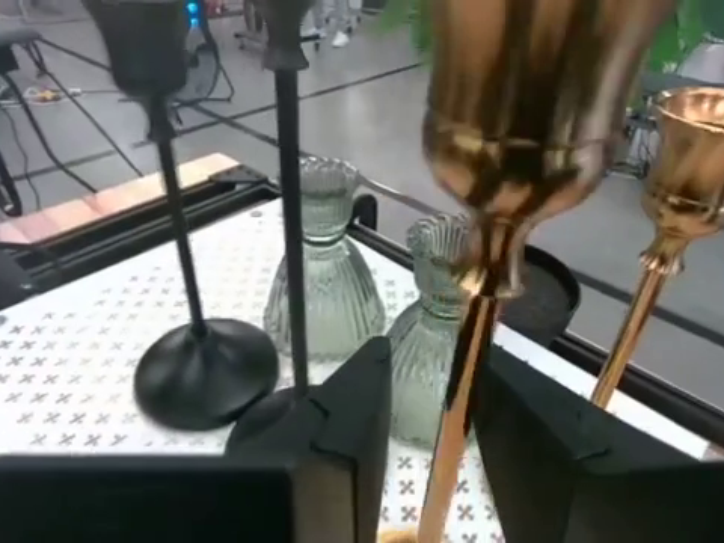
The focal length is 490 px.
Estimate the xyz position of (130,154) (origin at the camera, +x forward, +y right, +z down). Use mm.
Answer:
(2811, -1294, -655)

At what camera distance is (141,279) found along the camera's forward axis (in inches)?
12.07

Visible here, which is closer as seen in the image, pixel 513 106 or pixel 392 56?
pixel 513 106

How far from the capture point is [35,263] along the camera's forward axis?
1.819ft

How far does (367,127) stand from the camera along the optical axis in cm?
355.9

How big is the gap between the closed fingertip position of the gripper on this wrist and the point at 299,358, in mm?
69

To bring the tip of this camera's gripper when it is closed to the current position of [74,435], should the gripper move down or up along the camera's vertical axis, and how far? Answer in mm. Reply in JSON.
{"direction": "down", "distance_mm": 52}

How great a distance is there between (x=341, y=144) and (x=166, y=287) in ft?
10.23

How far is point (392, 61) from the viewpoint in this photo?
4747 millimetres

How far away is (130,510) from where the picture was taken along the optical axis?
0.04m

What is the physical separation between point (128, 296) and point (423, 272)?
0.630ft

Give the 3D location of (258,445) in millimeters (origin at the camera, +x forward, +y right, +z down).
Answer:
(63, -13, 22)

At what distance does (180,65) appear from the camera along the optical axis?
0.16m

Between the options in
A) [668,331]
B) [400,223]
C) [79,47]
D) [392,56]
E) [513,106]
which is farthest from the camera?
[392,56]

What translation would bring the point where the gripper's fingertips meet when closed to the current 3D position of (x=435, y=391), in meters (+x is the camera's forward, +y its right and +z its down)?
(0.091, 0.014, 0.030)

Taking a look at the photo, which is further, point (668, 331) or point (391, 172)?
point (391, 172)

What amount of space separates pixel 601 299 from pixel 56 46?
4688mm

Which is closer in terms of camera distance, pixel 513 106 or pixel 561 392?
pixel 513 106

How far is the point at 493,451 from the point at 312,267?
0.17 meters

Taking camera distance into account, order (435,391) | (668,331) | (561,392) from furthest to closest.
(668,331)
(435,391)
(561,392)

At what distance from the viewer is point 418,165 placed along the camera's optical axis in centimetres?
306.3

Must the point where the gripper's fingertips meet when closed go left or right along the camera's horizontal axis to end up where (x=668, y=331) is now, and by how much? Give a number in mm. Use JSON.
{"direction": "right", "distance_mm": 1186}

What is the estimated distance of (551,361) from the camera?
0.837 feet

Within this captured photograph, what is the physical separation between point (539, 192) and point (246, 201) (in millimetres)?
666

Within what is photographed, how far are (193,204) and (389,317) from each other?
481 millimetres

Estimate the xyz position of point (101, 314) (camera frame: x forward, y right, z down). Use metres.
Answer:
(0.281, -0.145, 0.024)

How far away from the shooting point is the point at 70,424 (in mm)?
224
